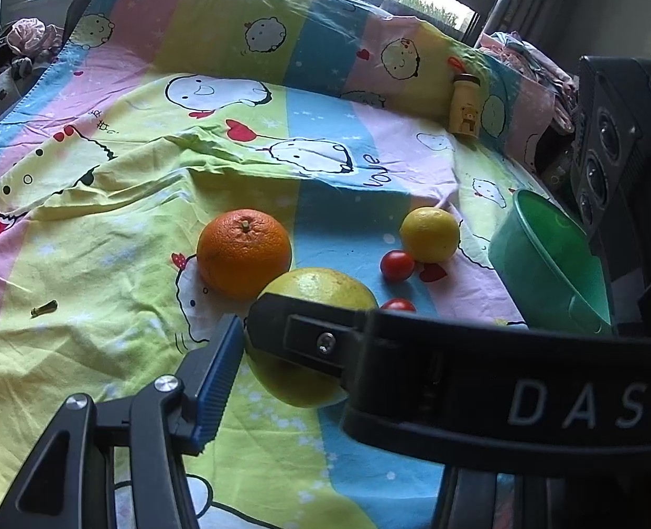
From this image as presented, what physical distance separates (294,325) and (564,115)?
93.4 centimetres

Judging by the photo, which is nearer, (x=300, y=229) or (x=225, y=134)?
(x=300, y=229)

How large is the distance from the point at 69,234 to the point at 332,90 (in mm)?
529

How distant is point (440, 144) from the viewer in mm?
507

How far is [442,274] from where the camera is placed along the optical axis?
0.291 metres

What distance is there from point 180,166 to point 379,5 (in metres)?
1.351

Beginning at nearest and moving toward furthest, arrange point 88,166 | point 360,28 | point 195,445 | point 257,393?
point 195,445, point 257,393, point 88,166, point 360,28

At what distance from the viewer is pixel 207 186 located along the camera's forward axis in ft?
0.831

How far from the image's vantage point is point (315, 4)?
18.64 inches

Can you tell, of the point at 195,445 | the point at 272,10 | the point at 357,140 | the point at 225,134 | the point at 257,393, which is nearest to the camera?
the point at 195,445

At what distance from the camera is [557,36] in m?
0.928

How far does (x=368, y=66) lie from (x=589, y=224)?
0.566 m

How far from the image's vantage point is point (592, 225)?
0.336 feet

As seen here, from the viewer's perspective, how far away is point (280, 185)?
27.6 centimetres

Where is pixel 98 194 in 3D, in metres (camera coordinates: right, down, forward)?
(-0.193, -0.056, 0.219)

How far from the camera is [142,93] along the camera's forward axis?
343 mm

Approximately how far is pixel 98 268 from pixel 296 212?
0.567 feet

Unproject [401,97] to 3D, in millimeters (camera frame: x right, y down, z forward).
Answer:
(159, -339, 584)

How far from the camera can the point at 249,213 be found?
0.208 metres

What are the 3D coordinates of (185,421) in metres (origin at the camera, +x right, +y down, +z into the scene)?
(-0.035, 0.041, 0.070)

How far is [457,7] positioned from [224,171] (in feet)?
5.178

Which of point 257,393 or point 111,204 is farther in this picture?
point 111,204

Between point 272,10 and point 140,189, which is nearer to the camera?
point 140,189
